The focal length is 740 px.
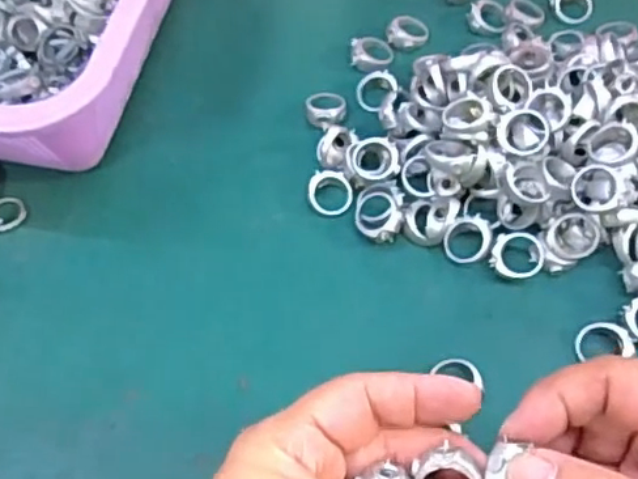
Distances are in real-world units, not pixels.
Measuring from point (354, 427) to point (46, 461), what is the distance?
0.14 meters

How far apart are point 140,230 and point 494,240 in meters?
0.17

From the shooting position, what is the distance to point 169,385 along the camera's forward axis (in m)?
0.32

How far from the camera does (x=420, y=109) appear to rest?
1.213 ft

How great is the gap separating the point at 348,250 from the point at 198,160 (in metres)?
0.09

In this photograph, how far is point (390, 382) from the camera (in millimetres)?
239

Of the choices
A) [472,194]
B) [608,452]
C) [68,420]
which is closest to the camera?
[608,452]

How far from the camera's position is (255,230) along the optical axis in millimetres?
353

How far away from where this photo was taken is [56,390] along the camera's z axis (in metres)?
0.32

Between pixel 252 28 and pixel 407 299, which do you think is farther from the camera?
pixel 252 28

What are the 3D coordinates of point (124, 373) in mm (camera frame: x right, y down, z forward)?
(-84, 58, 320)

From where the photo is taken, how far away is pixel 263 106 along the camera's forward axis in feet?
1.28

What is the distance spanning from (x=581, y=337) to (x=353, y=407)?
5.20 inches

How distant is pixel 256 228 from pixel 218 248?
0.067ft

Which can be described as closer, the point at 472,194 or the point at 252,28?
the point at 472,194

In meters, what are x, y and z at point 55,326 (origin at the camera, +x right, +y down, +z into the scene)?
(-0.117, 0.039, 0.328)

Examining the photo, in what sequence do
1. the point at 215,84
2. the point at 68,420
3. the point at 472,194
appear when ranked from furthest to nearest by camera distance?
1. the point at 215,84
2. the point at 472,194
3. the point at 68,420

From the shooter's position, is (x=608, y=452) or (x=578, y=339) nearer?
(x=608, y=452)

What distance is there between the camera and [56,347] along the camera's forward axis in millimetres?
324

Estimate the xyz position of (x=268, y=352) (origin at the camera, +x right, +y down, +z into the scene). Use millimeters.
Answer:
(-22, 50, 326)

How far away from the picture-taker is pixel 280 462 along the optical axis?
8.69 inches

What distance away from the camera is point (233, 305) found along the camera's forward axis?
13.24 inches

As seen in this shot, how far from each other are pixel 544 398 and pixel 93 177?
0.24 m
